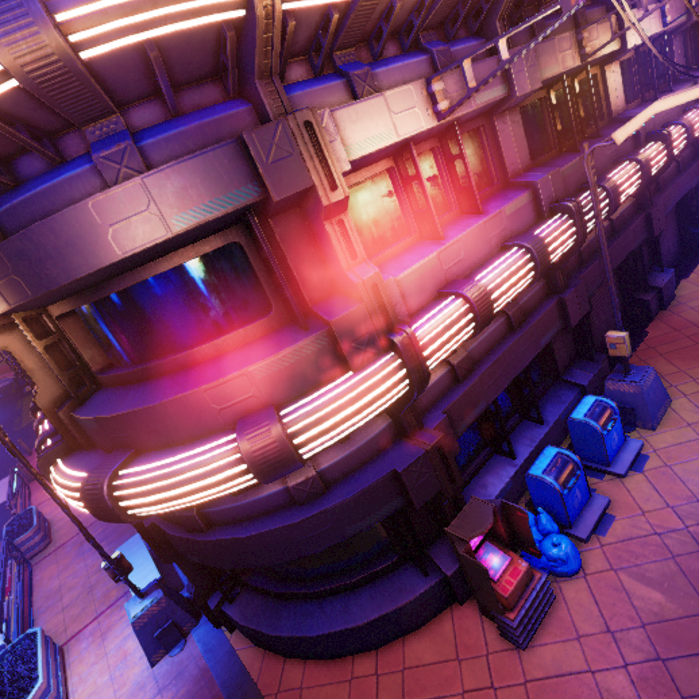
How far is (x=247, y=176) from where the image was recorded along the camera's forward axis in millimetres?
4737

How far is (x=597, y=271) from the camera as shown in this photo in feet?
32.4

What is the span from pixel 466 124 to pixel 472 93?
1.89 m

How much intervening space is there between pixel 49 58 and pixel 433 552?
26.2 ft

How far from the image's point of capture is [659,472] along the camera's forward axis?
7.81m

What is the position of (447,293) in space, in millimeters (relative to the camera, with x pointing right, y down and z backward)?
(1532, -877, -6636)

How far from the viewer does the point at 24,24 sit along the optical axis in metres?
3.57

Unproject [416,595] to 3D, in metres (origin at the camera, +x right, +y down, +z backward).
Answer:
(1.10, 3.98, -7.00)

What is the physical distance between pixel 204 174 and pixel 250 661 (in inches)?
324

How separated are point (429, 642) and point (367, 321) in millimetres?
5343

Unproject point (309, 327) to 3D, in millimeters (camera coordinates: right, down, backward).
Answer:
(-500, -292, -5570)

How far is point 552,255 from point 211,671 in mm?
9858

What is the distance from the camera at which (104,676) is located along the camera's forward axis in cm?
910

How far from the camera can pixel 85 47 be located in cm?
389

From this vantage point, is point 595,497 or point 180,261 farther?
point 595,497

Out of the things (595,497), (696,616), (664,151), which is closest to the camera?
(696,616)

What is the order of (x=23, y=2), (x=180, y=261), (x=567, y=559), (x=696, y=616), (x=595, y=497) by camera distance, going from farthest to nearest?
(x=595, y=497) > (x=567, y=559) > (x=696, y=616) > (x=180, y=261) > (x=23, y=2)

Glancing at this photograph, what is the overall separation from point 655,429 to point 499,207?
5.64 meters

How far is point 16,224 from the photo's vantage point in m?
5.06

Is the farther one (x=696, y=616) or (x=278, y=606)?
(x=278, y=606)

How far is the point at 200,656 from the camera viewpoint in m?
8.55

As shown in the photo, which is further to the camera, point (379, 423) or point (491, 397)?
point (491, 397)

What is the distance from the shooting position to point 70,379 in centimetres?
719
